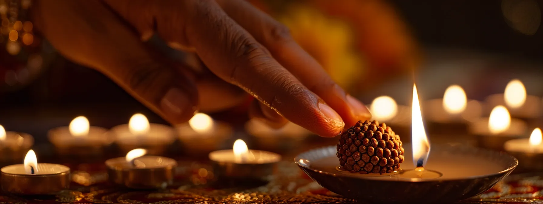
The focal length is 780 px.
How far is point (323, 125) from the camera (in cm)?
41.0
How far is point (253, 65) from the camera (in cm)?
43.9
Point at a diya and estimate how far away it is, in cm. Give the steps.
Position in the image: (141, 170)
Edge pixels: (107, 168), (174, 172)
Apparent size = sqrt((174 - 107)**2 + (172 - 168)**2) = 67 px
True size ~ 3.8 cm
Distance = focal length * true size / apparent size = 780 * 3.8 / 67 = 44.2 cm
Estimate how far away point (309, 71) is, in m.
0.469
